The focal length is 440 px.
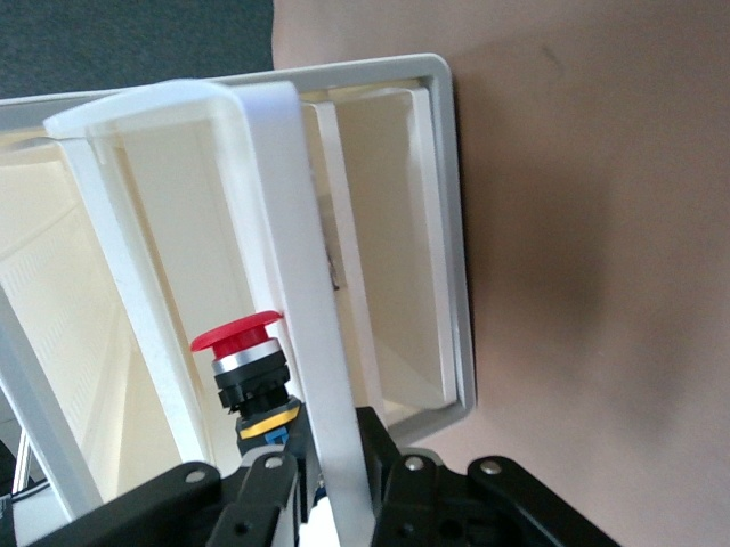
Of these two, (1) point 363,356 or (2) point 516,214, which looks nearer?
(2) point 516,214

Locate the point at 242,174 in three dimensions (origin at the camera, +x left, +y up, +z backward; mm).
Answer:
(53, 44, -186)

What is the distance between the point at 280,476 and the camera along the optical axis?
0.374 ft

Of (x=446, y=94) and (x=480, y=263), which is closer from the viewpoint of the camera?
(x=446, y=94)

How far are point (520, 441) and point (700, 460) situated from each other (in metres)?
0.140

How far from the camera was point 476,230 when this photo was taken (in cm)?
31.8

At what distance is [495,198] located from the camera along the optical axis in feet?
0.952

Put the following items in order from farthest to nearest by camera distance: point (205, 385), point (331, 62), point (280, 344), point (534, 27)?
point (331, 62) > point (205, 385) > point (534, 27) > point (280, 344)

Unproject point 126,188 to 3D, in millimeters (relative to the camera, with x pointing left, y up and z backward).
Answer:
(132, 49, -239)

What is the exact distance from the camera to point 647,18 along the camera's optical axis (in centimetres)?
17.7

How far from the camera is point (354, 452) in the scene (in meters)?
0.131

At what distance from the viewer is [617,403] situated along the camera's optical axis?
241 mm

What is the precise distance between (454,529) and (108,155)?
233 mm

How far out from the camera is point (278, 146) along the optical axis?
0.102 meters

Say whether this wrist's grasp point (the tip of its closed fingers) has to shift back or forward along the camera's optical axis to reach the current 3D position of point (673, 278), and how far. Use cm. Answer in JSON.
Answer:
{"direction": "forward", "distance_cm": 3.0}

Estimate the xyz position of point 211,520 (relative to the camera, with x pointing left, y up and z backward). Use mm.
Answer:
(39, -59, -108)

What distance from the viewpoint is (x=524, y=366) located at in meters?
0.308

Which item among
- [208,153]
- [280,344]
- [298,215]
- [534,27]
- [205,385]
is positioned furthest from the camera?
[205,385]

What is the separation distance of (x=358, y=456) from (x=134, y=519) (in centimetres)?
6.0

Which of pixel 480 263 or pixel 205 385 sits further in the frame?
pixel 480 263

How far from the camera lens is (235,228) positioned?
0.907 feet

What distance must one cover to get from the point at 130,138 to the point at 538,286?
0.251 meters

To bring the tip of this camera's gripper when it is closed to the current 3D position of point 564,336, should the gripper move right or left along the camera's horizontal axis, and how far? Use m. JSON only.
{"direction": "right", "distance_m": 0.128}

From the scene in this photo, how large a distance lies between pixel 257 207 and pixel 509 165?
0.203 metres

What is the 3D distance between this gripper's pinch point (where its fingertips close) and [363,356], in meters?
0.159

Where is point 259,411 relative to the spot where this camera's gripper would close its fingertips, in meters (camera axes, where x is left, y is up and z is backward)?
(0.030, 0.012, -0.001)

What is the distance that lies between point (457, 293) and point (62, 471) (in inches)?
10.80
